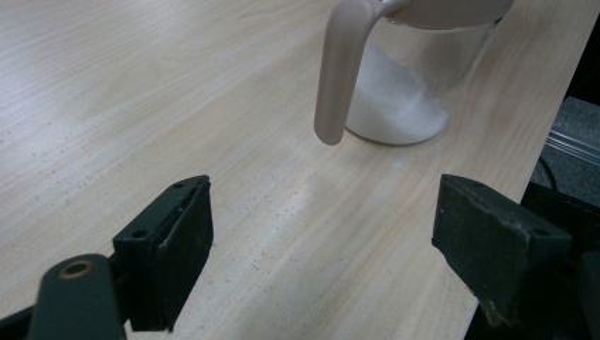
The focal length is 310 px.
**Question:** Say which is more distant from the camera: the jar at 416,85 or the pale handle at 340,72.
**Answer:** the jar

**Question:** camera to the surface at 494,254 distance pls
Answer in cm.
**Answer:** roughly 6.9cm

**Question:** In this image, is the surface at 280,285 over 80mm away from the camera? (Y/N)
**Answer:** Y

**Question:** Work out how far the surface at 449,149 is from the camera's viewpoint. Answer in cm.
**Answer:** roughly 18.9cm

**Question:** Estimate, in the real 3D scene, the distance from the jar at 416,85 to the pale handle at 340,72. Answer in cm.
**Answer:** roughly 5.8cm

